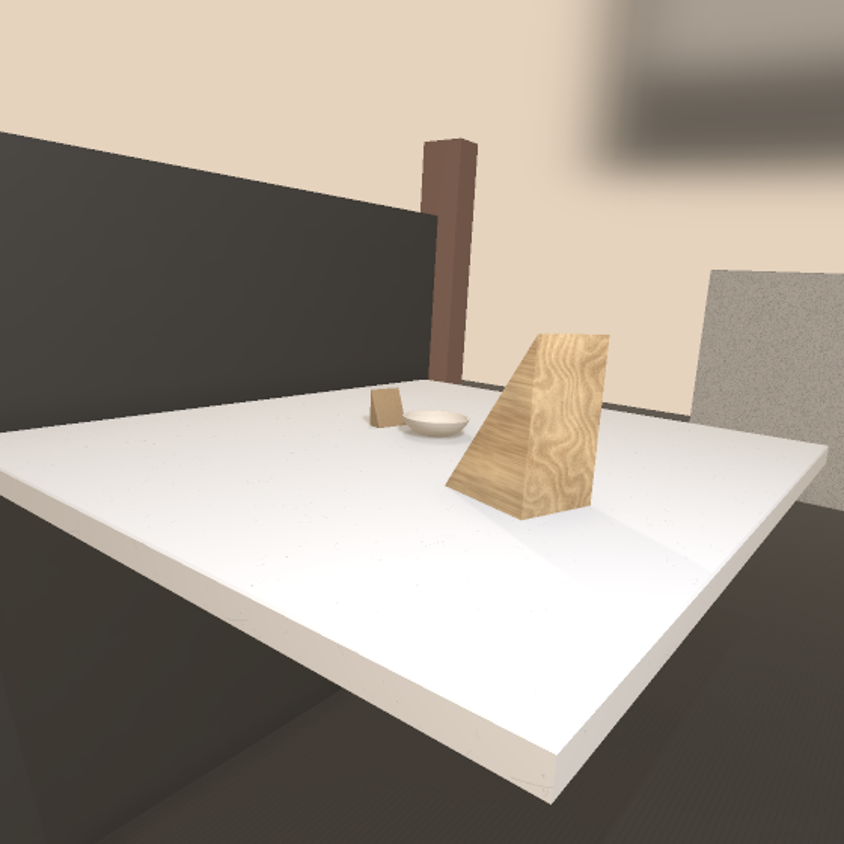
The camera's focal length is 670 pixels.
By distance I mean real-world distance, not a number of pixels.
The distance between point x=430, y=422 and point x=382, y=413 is 0.102 m.
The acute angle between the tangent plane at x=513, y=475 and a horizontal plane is 90 deg.
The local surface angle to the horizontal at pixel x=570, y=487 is 90 deg.
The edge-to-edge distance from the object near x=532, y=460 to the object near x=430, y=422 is 0.159 m.
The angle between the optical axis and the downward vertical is 78 deg.
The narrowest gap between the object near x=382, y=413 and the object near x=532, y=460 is 0.260 m.
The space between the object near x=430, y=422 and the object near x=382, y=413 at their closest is 0.027 m.
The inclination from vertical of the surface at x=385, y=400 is 23 deg.
